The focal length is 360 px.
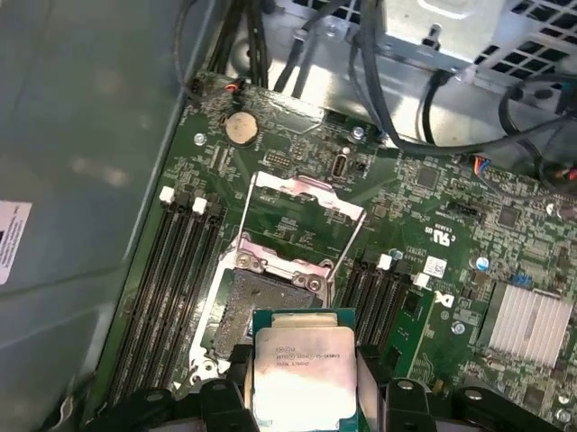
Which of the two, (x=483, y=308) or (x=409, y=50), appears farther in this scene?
(x=483, y=308)

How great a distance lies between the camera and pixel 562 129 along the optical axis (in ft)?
0.774

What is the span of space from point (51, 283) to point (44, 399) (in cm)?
7.5

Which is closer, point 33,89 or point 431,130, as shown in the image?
point 33,89

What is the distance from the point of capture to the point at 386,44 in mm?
156

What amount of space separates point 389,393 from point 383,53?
21.7 centimetres

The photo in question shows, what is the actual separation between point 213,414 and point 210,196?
0.500 feet

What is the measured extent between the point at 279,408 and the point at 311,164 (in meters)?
0.141

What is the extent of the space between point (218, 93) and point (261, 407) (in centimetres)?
16.7

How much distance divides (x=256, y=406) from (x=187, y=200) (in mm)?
117

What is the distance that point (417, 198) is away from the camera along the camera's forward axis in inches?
9.04

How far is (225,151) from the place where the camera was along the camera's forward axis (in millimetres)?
229

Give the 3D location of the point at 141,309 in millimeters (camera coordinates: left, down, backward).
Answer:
(92, 56, -225)

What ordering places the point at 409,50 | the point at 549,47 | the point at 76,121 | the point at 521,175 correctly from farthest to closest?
1. the point at 521,175
2. the point at 549,47
3. the point at 409,50
4. the point at 76,121

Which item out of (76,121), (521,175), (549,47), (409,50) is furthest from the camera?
(521,175)

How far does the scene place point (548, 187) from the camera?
219mm

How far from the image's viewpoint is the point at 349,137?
230 mm

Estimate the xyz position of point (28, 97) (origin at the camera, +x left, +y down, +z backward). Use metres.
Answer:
(0.079, -0.037, -0.108)

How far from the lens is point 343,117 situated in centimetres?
22.6

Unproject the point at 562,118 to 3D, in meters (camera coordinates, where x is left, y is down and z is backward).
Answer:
(-0.163, -0.060, -0.209)

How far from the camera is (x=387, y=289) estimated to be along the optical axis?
0.732 ft

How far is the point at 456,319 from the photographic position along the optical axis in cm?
22.8

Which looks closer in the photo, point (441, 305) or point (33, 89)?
point (33, 89)
